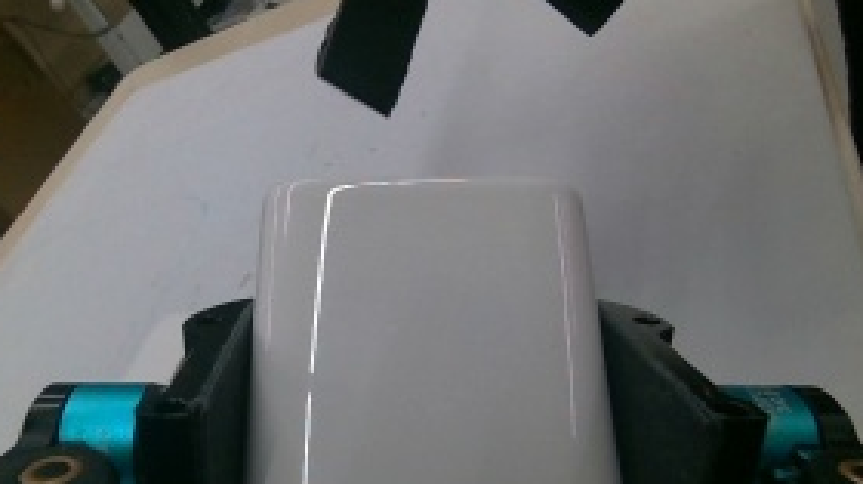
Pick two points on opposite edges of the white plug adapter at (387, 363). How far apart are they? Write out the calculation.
Real size ~ 4.2 cm
Opposite edges: (254, 363), (602, 363)
Size in pixels = 602 - 254 = 348 px
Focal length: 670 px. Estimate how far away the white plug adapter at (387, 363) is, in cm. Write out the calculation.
Depth = focal length * real size / size in pixels = 670 * 4.2 / 348 = 8.1 cm
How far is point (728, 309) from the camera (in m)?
0.21
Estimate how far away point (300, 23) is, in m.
0.53
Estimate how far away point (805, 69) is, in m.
0.25
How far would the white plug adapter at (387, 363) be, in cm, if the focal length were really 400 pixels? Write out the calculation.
Depth = focal length * real size / size in pixels = 400 * 4.2 / 348 = 4.8 cm
